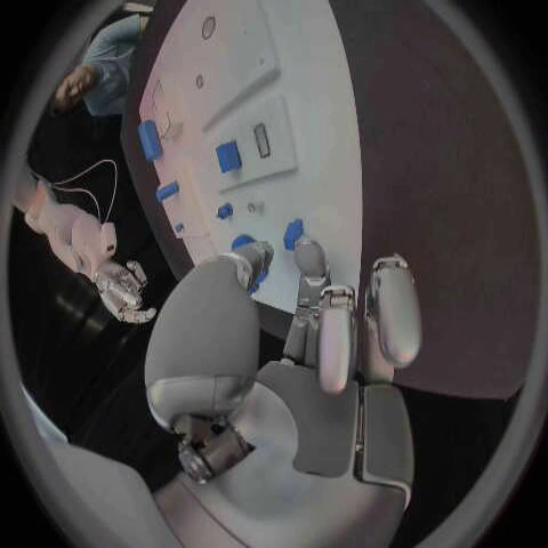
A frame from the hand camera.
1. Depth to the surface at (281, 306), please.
9.4 inches
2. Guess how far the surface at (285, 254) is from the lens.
7.1 inches
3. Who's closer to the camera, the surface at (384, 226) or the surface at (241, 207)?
The surface at (384, 226)
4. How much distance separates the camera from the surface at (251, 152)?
5.0 inches
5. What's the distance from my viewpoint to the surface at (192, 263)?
14.5 inches
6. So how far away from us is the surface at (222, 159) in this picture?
5.0 inches
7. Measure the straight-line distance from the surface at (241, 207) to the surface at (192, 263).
10.3 inches
